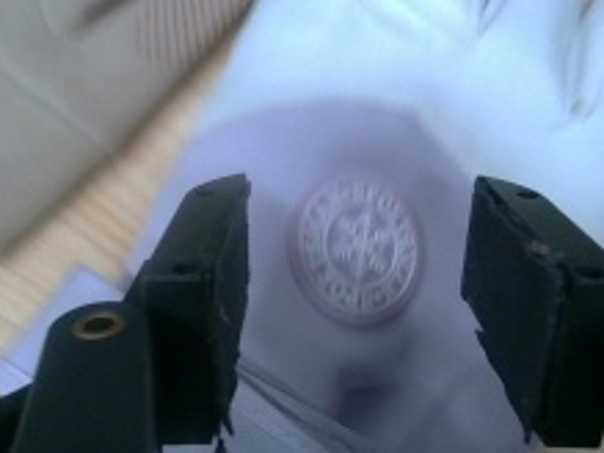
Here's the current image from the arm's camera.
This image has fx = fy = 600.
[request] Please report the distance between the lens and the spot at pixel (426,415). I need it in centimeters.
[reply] 9.9 centimeters.
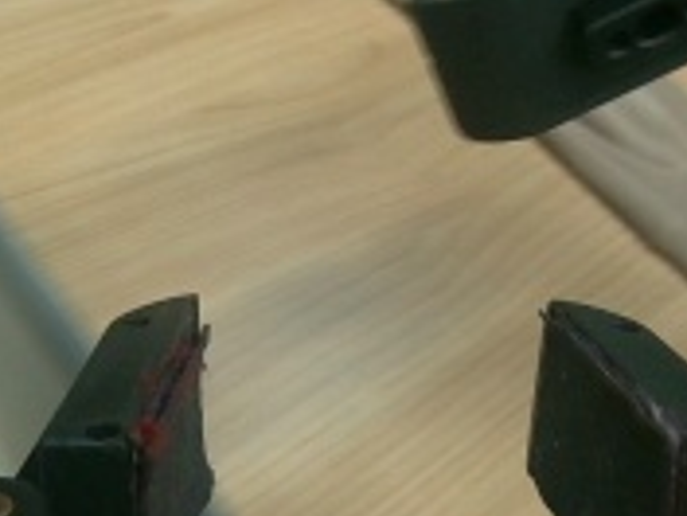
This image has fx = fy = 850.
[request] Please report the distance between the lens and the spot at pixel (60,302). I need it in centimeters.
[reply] 15.9 centimeters.
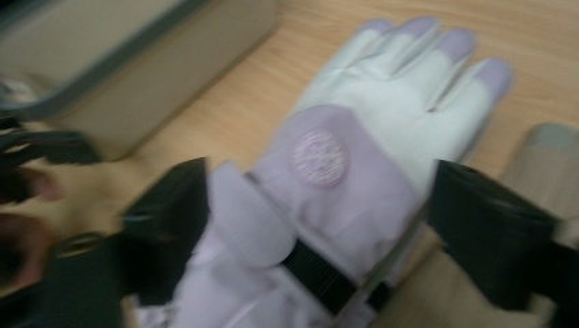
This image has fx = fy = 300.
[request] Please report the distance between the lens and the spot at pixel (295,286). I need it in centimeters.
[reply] 12.1 centimeters.
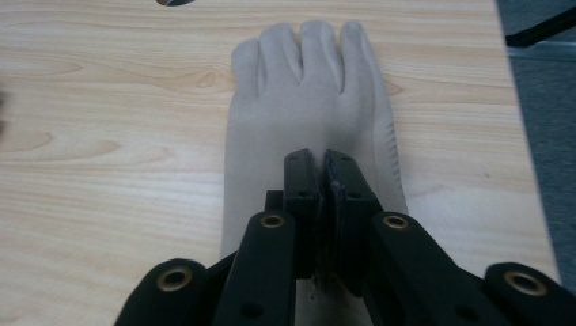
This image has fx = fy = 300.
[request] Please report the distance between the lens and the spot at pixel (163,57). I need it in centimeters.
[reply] 21.5 centimeters.
